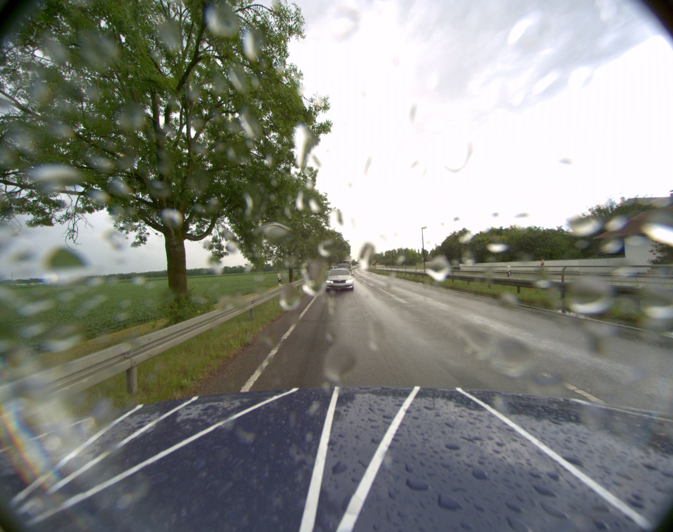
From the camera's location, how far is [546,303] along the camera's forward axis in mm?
8059

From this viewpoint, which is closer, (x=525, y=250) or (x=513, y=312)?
(x=513, y=312)

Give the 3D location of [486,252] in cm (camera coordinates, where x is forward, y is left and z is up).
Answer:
(2913, -1839, 203)

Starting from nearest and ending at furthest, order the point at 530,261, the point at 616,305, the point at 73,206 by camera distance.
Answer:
the point at 616,305, the point at 73,206, the point at 530,261

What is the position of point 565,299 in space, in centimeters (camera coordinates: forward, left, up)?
(863, -832, -112)

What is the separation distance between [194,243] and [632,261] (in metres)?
28.7

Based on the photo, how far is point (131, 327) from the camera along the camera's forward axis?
1248 cm

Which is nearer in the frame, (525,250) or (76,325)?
(76,325)

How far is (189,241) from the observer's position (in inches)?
371

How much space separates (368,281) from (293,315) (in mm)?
16436

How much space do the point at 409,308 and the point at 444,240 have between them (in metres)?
45.7

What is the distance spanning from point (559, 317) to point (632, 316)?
1.58 m

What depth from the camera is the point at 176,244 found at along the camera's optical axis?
8.44 meters

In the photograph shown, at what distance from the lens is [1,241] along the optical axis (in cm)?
741

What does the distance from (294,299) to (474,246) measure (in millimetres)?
28451

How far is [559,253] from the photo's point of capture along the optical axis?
22337mm

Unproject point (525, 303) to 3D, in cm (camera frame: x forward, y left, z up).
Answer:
(876, -696, -127)

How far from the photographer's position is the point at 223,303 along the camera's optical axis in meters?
20.3

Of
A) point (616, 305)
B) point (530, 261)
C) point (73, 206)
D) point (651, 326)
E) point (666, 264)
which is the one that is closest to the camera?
point (651, 326)

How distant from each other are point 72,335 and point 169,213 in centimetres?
834

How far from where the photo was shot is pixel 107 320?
1382 centimetres

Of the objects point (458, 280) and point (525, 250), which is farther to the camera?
point (525, 250)

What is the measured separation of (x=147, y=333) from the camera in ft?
34.1
